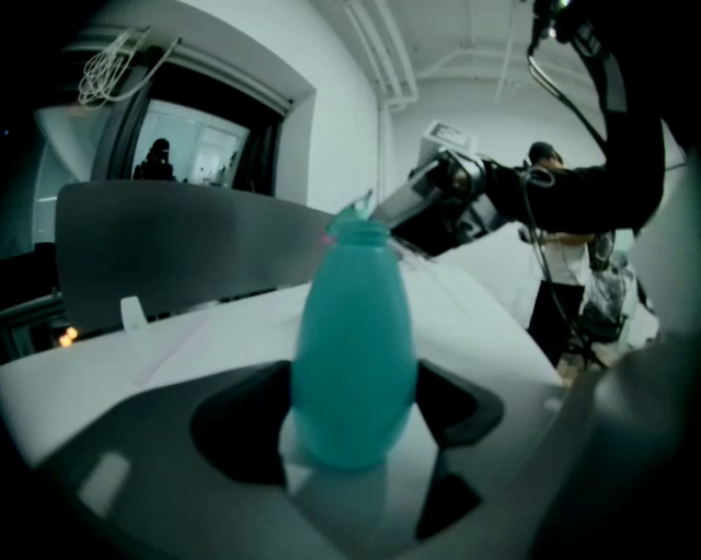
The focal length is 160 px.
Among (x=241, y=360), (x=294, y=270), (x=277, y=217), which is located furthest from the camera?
(x=294, y=270)

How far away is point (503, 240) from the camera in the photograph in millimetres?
1349

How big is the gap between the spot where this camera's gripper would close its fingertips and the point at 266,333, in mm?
183

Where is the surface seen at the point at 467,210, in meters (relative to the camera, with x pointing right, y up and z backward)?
(0.125, 0.076, -0.150)

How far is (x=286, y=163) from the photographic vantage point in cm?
71.8

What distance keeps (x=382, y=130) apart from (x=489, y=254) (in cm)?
174.5

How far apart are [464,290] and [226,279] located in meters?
0.70

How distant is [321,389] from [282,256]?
418mm

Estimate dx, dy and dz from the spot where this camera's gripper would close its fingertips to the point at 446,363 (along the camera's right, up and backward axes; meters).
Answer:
(0.102, -0.044, -0.055)

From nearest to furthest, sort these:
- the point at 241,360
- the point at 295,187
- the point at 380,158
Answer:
the point at 241,360 < the point at 295,187 < the point at 380,158

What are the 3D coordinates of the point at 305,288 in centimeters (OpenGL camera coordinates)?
(-13.9, -2.4, -47.7)

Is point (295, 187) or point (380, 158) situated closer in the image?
point (295, 187)

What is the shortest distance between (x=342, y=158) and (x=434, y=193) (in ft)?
3.35

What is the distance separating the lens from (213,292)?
11.06 inches

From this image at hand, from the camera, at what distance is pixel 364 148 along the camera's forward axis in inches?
45.69

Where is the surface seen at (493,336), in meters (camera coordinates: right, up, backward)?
(0.229, -0.092, -0.212)

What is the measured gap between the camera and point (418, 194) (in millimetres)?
144

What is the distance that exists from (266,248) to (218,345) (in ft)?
0.85

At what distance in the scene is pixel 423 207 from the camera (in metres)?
0.15

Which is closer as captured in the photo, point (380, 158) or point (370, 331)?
point (370, 331)

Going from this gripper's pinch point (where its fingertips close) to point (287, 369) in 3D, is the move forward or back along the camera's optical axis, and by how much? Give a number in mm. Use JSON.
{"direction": "back", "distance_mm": 36}

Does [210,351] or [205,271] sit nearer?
[210,351]

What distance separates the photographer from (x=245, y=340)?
0.20 meters

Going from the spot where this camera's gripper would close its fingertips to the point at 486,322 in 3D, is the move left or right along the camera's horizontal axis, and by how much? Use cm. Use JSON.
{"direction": "right", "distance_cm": 25.3}

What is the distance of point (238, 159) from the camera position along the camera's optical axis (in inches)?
30.58

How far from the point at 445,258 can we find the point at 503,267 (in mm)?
650

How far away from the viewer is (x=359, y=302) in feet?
0.21
